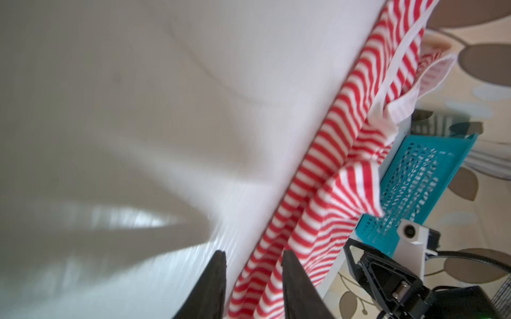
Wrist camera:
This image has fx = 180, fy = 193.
how far ahead of the gripper tips is the striped cloth at 309,224 along its axis
I need it in cm. No need to be exact. Spell it out.
Three centimetres.
Measure the sideways offset of the striped cloth at 309,224 from the jaws. I need it in cm. No need to be exact. Spell it out.
Four centimetres right.
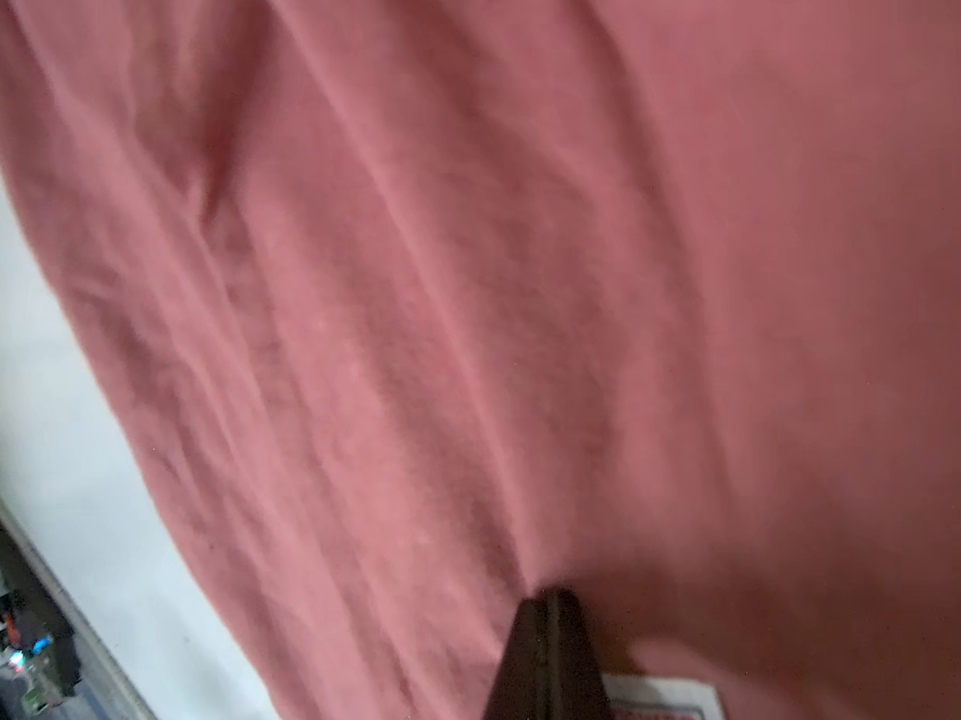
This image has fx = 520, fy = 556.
Measure the sideways offset of the little white sewn label at 665,714 from the jaws. I need it in cm. No need to be exact. Spell it out.
Two centimetres right.
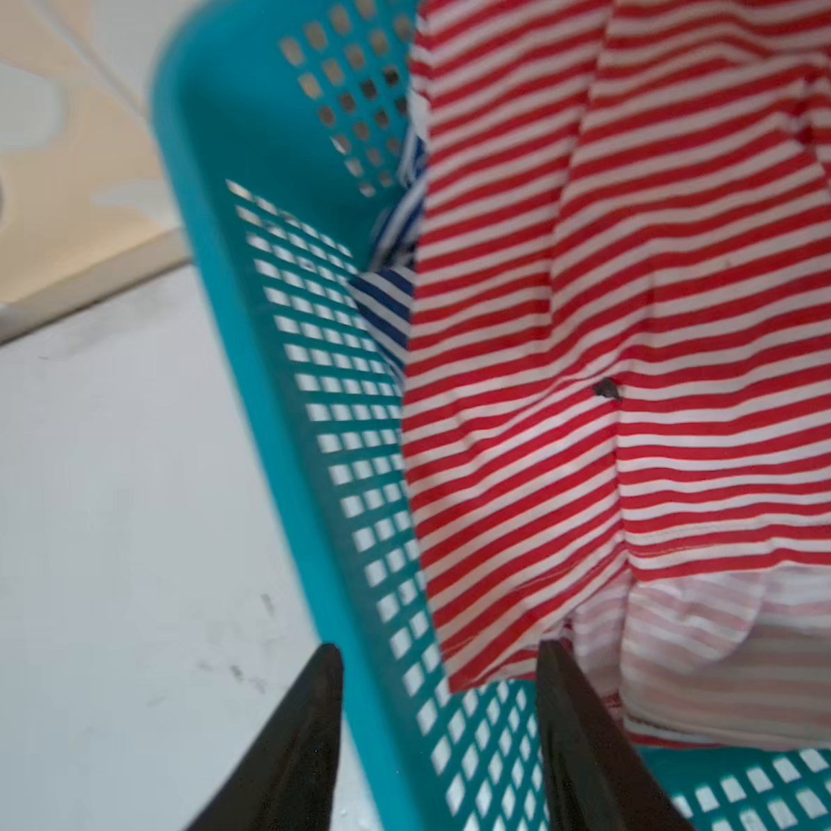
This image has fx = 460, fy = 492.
Measure the sideways offset of the fabric at 757,209 from the jaws. I need it in cm. No need to be exact. Spell it out.
Ten centimetres right.
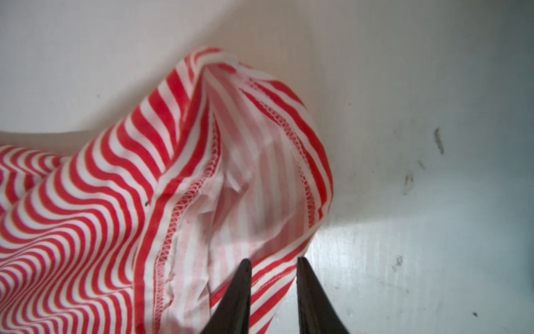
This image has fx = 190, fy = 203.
Measure the sideways offset of the striped cloth at 132,223 from the jaws. I need it in cm. No need to be exact. Spell it out.
Eight centimetres left.
